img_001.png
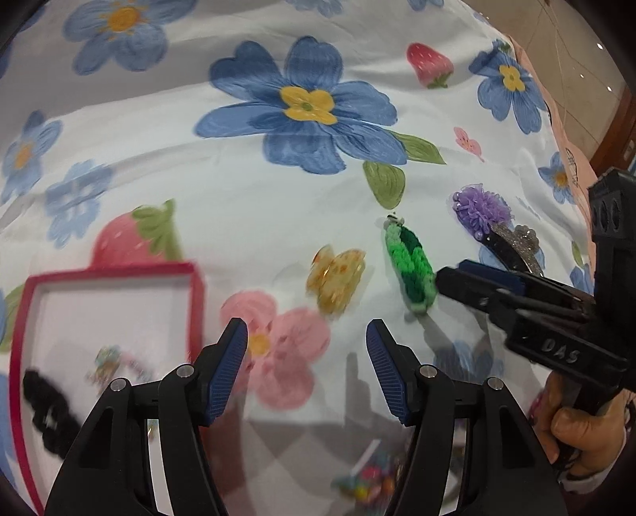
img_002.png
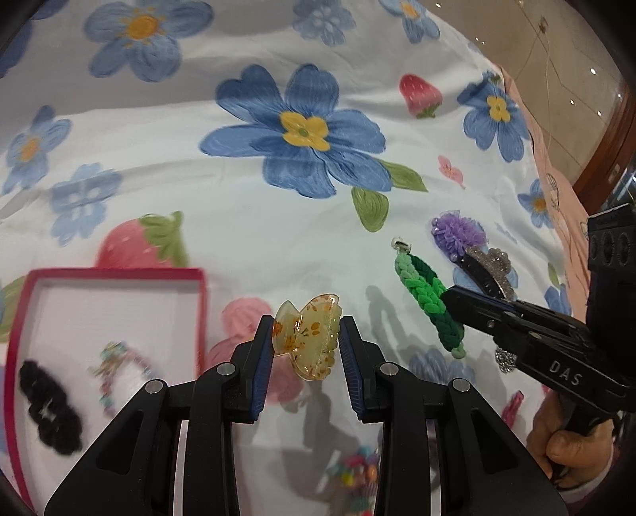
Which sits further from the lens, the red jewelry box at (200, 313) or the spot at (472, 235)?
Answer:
the spot at (472, 235)
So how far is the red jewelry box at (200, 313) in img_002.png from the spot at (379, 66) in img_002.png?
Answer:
0.478 m
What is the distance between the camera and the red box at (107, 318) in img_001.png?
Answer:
0.140 m
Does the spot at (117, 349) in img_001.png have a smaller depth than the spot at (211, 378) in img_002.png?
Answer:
no
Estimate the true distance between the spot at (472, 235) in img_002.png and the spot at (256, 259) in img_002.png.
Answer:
0.272 m
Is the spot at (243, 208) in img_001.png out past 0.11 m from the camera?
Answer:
yes
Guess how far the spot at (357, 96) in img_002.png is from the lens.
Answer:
0.356 m
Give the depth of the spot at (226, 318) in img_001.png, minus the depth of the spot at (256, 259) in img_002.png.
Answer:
-0.050 m
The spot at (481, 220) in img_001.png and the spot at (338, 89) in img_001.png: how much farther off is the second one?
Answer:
0.075 m
